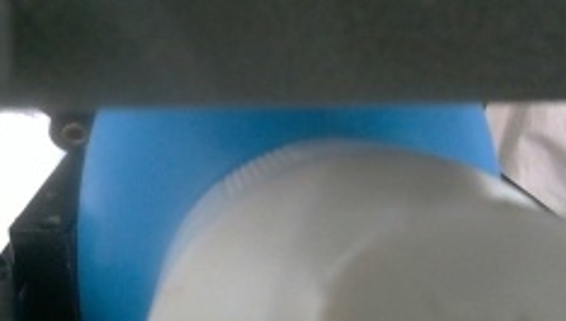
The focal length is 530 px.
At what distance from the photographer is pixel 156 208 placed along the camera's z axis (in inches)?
2.87

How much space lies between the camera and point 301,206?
6.1cm

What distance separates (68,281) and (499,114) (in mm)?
420

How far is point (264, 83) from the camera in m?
0.047

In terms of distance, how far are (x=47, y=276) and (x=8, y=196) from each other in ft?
0.823

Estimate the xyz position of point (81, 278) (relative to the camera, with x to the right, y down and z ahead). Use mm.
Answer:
(-32, 19, 80)

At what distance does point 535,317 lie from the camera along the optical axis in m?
0.059

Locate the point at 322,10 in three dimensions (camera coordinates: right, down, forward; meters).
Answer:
(0.003, -0.013, 0.045)

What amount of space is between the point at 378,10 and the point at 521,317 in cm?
3.6

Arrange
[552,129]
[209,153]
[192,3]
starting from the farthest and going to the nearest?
[552,129] > [209,153] > [192,3]

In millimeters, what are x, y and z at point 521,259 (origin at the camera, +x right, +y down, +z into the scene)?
(25, 10, 59)

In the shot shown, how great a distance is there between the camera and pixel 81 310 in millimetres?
81

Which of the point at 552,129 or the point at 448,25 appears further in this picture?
the point at 552,129

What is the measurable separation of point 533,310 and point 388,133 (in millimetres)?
31

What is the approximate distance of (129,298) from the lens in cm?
7.5

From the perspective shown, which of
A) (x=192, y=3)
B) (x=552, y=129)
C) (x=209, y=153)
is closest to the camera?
(x=192, y=3)

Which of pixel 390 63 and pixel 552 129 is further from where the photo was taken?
pixel 552 129

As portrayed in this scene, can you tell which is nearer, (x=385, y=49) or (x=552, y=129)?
(x=385, y=49)

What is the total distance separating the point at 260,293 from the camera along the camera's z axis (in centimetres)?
5.5

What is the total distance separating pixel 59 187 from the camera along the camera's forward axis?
90mm

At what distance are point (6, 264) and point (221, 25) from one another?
5.7 cm

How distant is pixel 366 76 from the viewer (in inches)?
1.92
